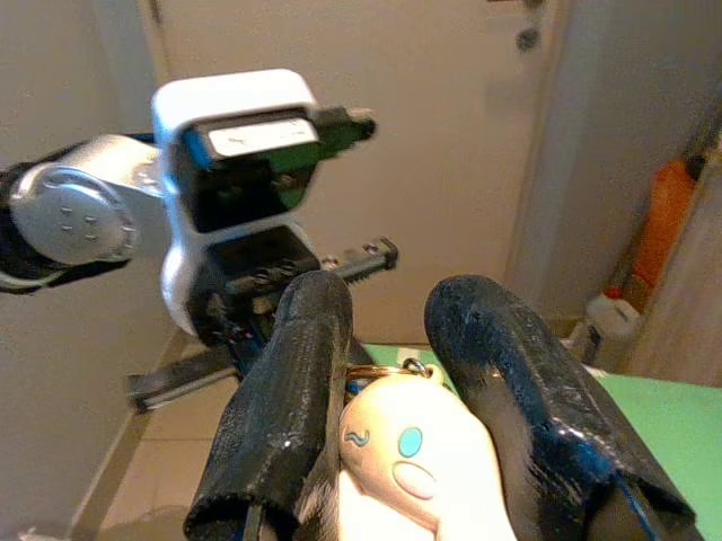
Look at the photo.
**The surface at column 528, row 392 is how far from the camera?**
2.6 inches.

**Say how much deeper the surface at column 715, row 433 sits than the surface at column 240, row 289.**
17.5 inches.

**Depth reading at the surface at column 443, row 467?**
2.8 inches.

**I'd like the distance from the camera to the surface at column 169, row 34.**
39.9 inches.

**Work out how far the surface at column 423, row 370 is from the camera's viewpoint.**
3.5 inches.

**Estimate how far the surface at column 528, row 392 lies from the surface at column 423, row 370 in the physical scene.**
1.0 inches.

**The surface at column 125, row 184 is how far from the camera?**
8.5 inches.

